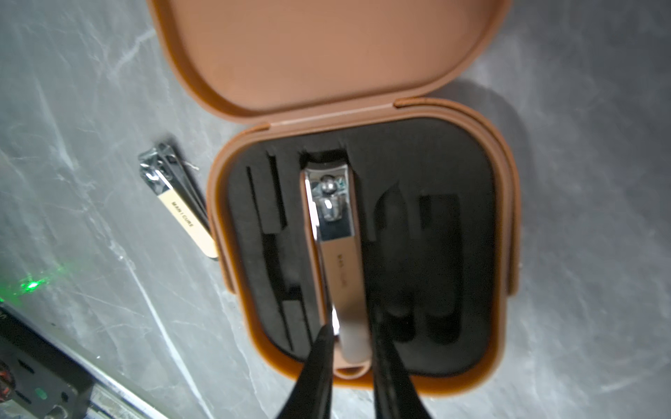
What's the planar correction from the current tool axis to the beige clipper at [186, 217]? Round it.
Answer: Left: 7 cm / up: 3 cm.
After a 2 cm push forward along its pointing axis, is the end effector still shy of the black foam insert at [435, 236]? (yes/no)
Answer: No.
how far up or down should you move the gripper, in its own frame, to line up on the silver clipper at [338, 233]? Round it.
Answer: Up: 4 cm.
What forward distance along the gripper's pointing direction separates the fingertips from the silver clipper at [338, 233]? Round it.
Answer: 1 cm.
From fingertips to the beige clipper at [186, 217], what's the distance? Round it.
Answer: 9 cm.
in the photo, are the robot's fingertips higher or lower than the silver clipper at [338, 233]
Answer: Lower.
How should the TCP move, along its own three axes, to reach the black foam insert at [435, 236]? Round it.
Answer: Right: 3 cm / up: 4 cm / forward: 1 cm.
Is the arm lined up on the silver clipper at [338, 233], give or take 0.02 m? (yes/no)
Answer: No.
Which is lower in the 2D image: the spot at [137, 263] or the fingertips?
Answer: The fingertips.
